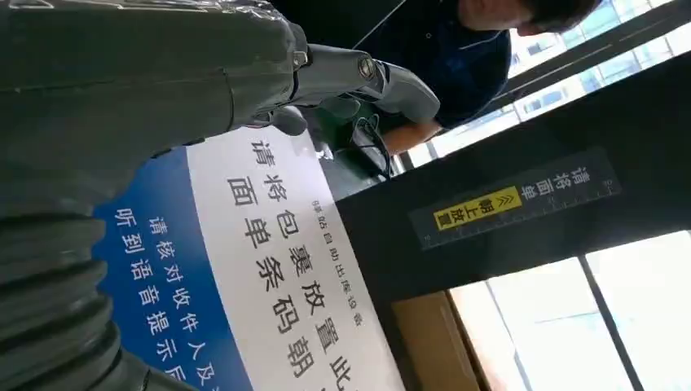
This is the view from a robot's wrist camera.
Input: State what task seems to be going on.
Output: The robot seems to be working at a self-service parcel checkout station.
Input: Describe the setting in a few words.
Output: a self-service parcel station near large windows
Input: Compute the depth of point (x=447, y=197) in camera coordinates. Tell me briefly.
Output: By my estimate, point (x=447, y=197) is 0.40 meters from the camera.
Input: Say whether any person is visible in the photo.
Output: Yes, part of a person can be seen near the top.
